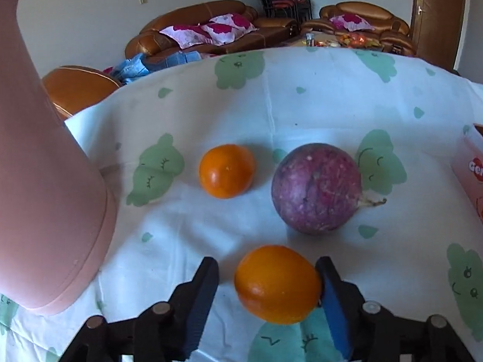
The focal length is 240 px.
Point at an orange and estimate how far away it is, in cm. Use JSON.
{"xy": [277, 284], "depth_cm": 9.3}
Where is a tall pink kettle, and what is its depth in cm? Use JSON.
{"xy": [62, 197], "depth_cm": 10.4}
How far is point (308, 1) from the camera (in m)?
2.760
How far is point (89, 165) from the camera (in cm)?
14.1
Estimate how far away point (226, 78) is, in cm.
18.1
